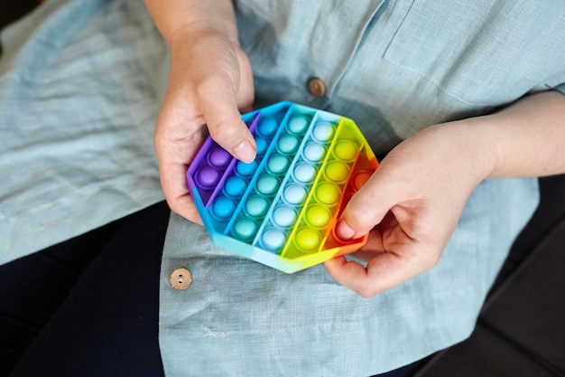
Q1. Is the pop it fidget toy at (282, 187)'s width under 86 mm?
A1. no

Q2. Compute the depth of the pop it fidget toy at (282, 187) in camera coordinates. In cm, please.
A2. 50.2

